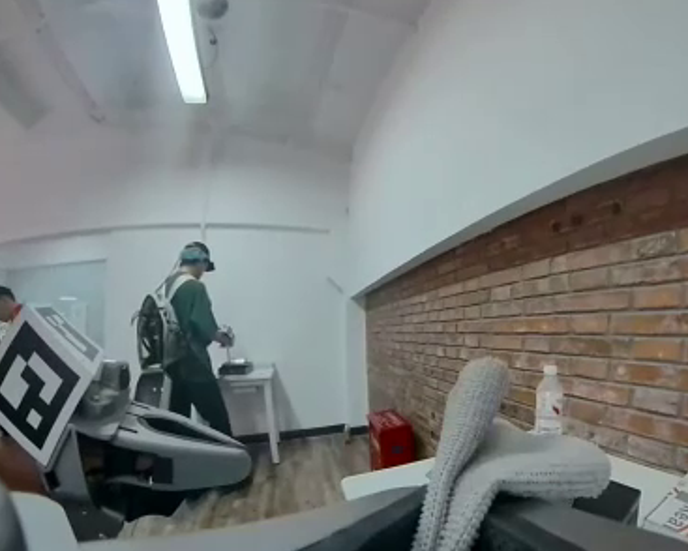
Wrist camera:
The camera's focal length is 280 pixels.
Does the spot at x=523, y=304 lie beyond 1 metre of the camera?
No.
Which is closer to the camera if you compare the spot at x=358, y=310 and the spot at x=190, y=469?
spot at x=190, y=469
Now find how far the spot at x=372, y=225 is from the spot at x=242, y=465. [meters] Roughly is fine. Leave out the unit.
2.08
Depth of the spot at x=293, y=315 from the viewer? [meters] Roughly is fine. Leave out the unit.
2.92
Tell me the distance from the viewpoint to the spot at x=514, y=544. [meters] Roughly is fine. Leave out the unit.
0.04
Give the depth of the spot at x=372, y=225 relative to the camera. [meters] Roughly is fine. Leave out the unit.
2.19
